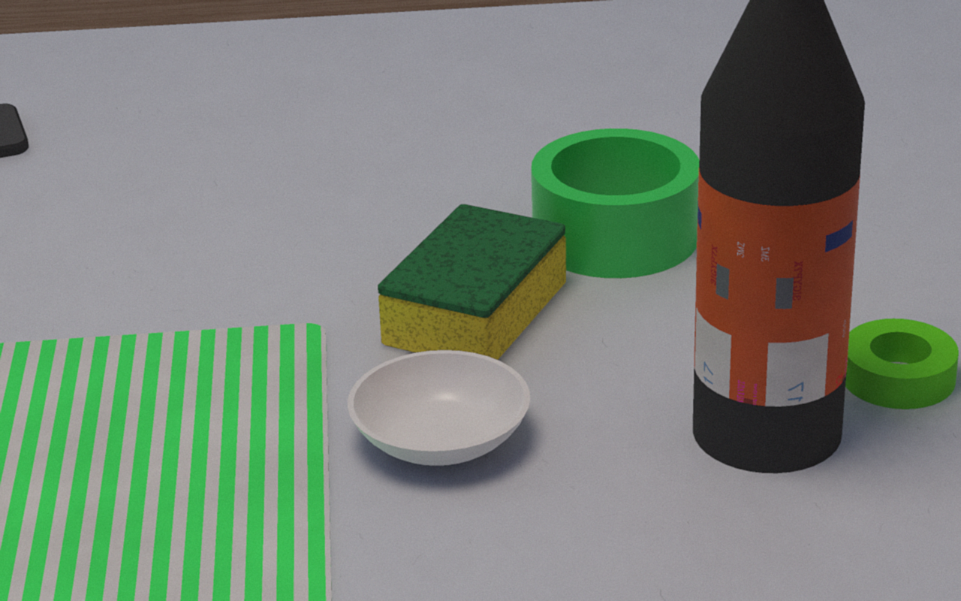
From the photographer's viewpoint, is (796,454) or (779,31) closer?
(779,31)

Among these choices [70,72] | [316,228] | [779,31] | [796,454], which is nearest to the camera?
[779,31]

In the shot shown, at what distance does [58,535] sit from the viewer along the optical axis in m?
1.005

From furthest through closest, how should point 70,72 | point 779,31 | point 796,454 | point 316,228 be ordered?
point 70,72
point 316,228
point 796,454
point 779,31

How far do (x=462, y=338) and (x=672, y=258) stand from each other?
0.158 meters

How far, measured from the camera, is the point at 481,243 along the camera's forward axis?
116.6 cm

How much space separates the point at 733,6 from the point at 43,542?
2.469 feet

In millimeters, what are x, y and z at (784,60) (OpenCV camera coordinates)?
(137, -108, 935)

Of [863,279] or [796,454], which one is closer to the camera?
[796,454]

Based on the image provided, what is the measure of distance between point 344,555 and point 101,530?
0.120m

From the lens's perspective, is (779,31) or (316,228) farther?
(316,228)

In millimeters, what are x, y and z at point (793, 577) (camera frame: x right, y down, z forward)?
(145, 128, 963)

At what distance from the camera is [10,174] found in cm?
134.3

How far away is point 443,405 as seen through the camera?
1.088m

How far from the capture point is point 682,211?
120.0 cm

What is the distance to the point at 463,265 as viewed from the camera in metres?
1.144

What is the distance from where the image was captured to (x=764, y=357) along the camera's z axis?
1.000m

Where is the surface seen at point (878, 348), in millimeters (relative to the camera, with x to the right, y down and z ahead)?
(212, 25, 1110)

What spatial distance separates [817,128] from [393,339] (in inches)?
11.83

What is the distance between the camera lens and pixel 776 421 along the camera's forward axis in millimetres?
1018

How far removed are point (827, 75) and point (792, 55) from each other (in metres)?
0.020

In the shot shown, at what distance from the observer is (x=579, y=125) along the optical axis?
4.524 feet

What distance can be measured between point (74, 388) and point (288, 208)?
0.741 ft
